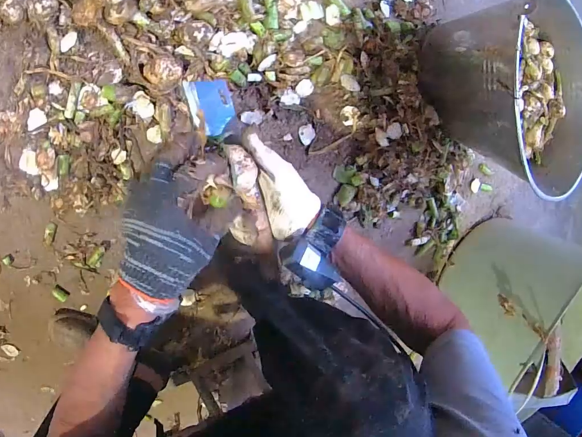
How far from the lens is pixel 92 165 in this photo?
1.625ft

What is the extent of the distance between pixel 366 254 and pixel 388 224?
333 millimetres

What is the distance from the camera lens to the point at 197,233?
0.31m

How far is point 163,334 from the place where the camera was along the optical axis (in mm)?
635

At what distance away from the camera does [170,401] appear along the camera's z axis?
729 millimetres

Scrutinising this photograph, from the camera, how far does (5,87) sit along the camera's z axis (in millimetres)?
399

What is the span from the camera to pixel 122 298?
298mm

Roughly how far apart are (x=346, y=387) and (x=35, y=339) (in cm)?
68.1

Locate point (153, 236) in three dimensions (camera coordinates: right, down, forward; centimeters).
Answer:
(-11.9, 1.6, 28.8)

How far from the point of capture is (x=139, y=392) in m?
0.53

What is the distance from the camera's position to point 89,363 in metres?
0.29

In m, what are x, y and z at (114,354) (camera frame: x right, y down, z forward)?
(-0.168, 0.139, 0.298)

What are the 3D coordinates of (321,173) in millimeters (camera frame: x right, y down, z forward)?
(56, -79, 629)

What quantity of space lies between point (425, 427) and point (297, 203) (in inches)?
10.45

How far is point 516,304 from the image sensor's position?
22.34 inches
